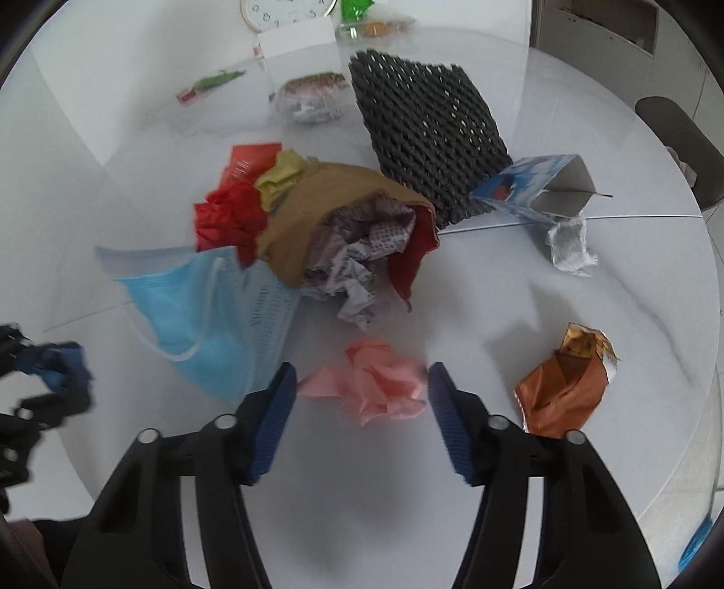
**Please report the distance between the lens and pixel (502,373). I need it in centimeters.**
12.4 centimeters

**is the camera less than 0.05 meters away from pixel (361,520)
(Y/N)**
N

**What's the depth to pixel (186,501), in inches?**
4.4 inches

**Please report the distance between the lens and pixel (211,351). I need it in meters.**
0.127 meters

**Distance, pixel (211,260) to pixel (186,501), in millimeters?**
146 millimeters

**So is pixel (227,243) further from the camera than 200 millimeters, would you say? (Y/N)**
N

